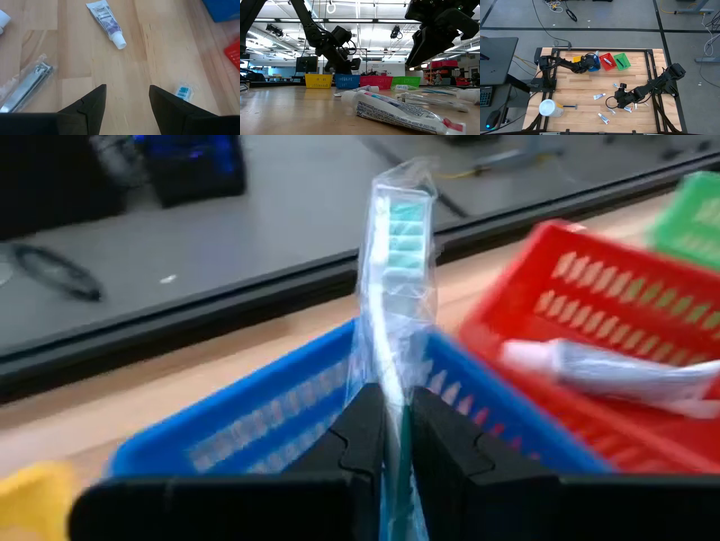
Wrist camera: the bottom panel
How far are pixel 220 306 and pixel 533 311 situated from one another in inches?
7.20

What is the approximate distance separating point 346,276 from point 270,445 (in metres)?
0.120

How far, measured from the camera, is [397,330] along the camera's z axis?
11.2 cm

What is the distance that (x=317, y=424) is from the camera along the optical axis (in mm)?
150

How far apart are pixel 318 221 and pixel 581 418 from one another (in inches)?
75.80

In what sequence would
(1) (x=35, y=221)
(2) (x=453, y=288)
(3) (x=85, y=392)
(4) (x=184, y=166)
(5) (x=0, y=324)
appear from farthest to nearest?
(4) (x=184, y=166)
(1) (x=35, y=221)
(5) (x=0, y=324)
(2) (x=453, y=288)
(3) (x=85, y=392)

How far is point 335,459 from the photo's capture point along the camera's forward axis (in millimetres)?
64

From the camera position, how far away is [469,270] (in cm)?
25.7

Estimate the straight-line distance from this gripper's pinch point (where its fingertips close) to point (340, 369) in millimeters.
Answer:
39

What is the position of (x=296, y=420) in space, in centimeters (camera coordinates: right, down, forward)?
(-2.6, 3.1, 14.2)

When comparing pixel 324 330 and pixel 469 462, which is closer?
pixel 469 462

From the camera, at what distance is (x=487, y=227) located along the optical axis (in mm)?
265

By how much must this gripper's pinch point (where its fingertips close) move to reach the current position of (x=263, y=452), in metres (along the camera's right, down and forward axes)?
(-0.048, 0.023, 0.030)

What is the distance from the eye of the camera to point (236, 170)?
2.009 m

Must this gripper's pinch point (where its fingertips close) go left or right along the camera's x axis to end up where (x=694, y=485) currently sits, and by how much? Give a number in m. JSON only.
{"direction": "right", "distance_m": 0.022}

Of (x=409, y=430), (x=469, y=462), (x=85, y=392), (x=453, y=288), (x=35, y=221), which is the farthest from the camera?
(x=35, y=221)

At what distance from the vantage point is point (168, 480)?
1.40 inches

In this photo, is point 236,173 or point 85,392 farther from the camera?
point 236,173

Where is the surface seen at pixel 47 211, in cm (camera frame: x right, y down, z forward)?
(-139.5, -57.5, 159.7)

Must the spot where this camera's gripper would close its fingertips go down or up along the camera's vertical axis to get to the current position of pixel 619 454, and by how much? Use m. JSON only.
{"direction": "down", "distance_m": 0.019}

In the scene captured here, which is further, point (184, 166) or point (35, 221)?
point (184, 166)

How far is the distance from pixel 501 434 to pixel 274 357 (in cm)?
12.5

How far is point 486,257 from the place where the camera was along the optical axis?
0.267 m

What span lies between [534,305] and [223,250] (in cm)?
172.0

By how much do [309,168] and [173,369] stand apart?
240.9 centimetres

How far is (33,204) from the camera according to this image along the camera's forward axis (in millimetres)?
1557

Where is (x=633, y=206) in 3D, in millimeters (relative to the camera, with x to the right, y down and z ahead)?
(240, -120, 321)
